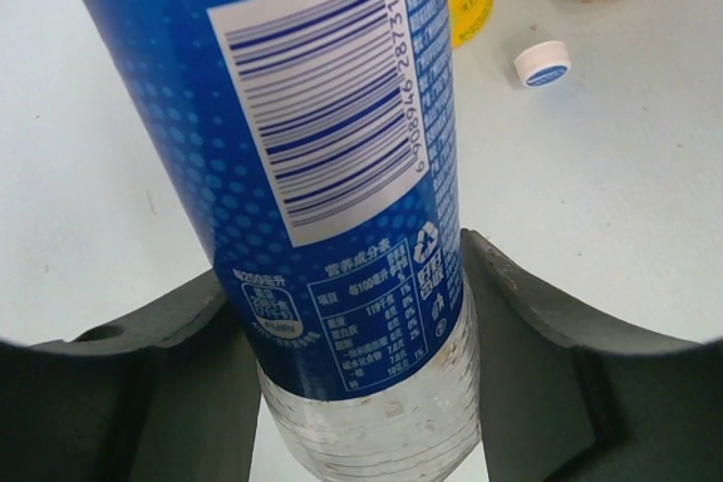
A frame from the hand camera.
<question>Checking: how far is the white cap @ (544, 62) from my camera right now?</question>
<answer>~0.280m</answer>
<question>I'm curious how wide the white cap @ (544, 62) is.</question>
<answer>~0.030m</answer>
